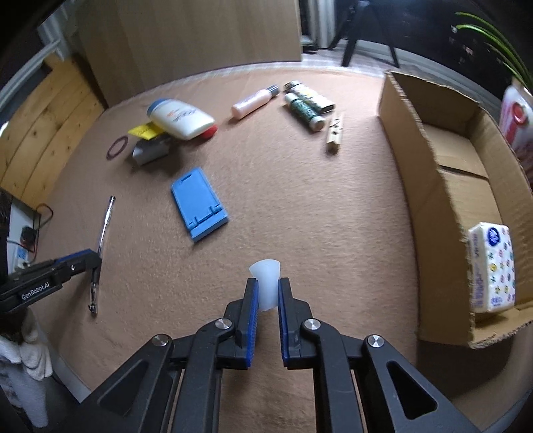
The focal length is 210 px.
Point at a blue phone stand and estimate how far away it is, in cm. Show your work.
Pixel: (200, 203)
Edges: (179, 214), (215, 193)
Apparent size = sqrt((215 - 179)**2 + (214 - 193)**2) = 42 px
Real size ~ 3.8 cm
Depth = focal length * real size / apparent size = 210 * 3.8 / 42 = 19.0 cm
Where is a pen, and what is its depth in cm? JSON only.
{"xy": [105, 226], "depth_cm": 19.7}
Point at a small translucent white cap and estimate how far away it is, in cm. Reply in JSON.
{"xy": [266, 270], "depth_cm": 12.6}
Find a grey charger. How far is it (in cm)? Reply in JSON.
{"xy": [150, 152], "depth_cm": 20.9}
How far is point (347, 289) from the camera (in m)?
0.135
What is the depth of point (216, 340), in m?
0.066
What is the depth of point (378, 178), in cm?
16.4
